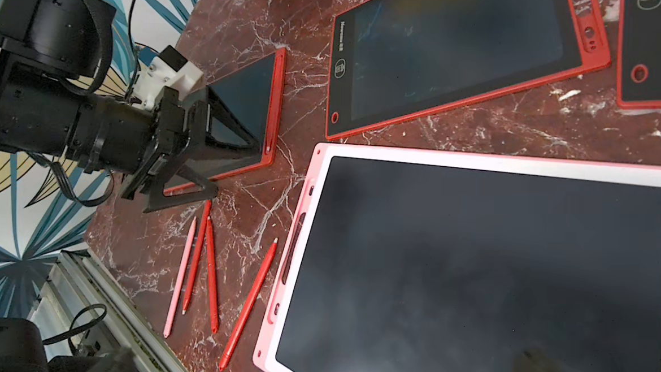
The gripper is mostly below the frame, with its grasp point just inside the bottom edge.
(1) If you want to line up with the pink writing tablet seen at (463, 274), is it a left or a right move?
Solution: Right
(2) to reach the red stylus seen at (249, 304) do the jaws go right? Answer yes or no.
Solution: No
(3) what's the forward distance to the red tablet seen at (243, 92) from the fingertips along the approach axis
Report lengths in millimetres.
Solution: 397 mm
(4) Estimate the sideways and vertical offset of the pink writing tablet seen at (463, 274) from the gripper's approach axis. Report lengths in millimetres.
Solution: Right by 90 mm, down by 90 mm
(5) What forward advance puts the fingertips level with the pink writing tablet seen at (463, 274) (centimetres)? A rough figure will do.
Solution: 13 cm
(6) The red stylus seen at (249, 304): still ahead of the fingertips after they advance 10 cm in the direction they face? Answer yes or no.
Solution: Yes
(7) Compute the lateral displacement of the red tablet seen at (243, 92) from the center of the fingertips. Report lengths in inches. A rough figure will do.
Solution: Left by 4 in
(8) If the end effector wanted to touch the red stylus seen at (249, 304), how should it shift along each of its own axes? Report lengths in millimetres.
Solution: Left by 68 mm, down by 185 mm, forward by 189 mm
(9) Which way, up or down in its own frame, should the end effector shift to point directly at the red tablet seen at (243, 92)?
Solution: Down
